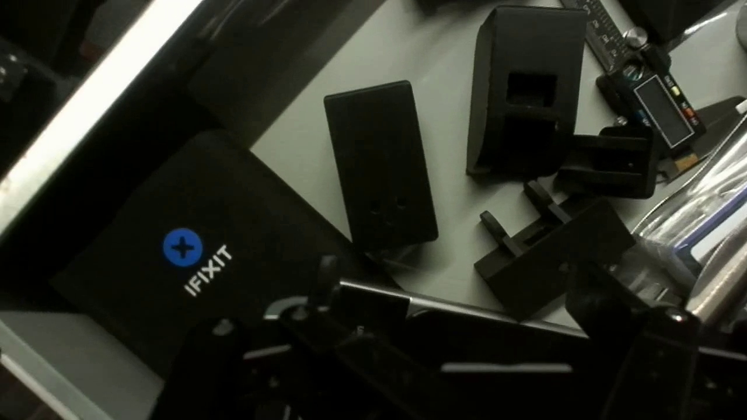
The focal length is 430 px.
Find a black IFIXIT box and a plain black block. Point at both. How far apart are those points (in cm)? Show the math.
Black IFIXIT box: pixel (175, 250), depth ≈ 23.2 cm
Plain black block: pixel (380, 164), depth ≈ 21.5 cm
Gap across the image ≈ 12.0 cm
Depth gap = 23.2 - 21.5 = 1.7 cm
Straight-line distance = √(gap across the image² + depth gap²) = √(12.0² + 1.7²) = 12.1 cm
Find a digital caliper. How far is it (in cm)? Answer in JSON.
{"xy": [665, 111], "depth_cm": 24.0}
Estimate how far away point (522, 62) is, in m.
0.207
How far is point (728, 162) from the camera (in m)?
0.242
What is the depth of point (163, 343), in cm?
24.0
